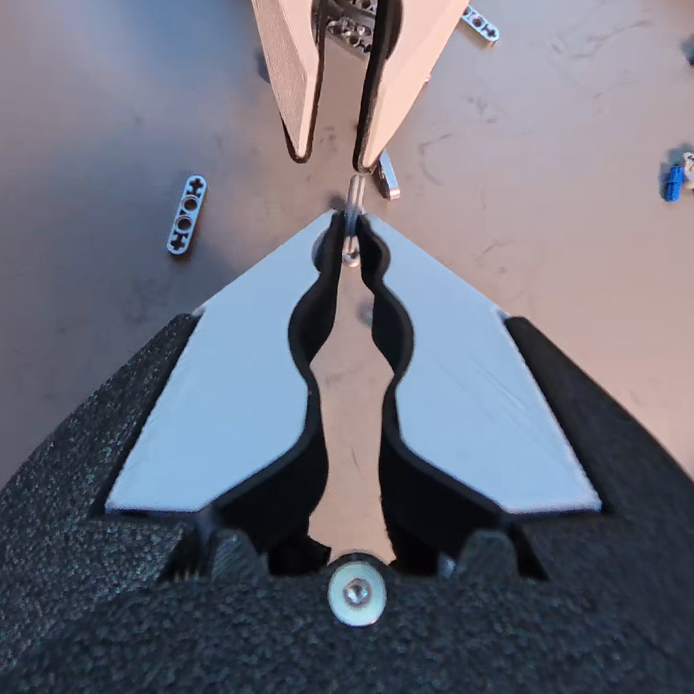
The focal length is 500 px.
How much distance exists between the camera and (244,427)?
3.04 inches

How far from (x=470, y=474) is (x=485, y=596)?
0.018 metres

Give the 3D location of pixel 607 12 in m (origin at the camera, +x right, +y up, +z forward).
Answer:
(0.127, 0.163, 0.219)

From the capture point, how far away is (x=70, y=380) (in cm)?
17.8

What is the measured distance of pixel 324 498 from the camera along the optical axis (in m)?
0.186

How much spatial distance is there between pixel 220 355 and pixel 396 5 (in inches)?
4.02

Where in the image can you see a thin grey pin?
[353, 211]

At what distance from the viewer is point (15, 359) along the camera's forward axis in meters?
0.176

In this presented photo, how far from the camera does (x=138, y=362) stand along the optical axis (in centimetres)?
8.8

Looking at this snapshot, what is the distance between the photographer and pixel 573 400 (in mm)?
80

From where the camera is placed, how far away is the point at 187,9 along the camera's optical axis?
0.630ft

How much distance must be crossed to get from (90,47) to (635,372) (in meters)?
0.256

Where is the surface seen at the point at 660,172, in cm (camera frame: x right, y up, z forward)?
(14.3, 8.1, 21.5)

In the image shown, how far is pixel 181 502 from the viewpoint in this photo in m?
0.069
